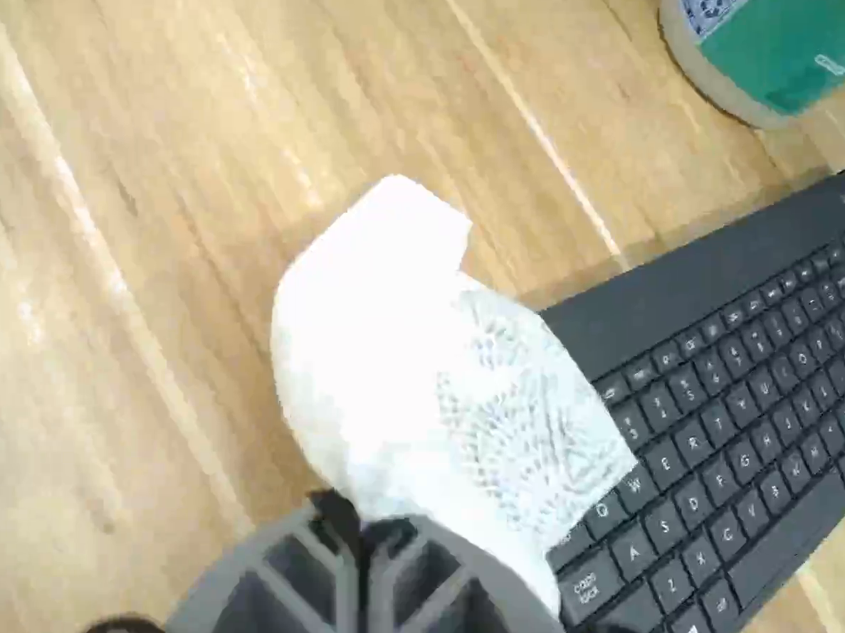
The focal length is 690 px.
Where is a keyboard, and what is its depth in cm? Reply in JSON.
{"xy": [765, 363], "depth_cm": 28.5}
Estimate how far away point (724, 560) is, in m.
0.240
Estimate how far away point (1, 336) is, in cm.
19.4
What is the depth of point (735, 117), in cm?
37.8
